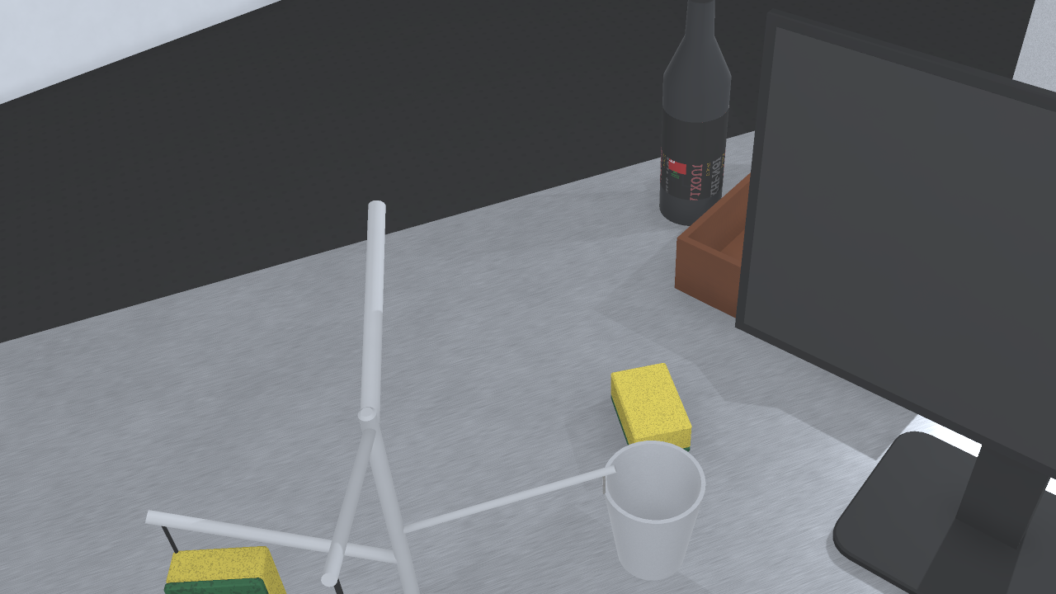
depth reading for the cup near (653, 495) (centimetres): 79
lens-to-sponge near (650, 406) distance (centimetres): 103
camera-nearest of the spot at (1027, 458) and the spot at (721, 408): spot at (1027, 458)
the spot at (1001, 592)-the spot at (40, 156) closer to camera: spot at (1001, 592)
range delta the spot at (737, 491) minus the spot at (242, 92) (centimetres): -212
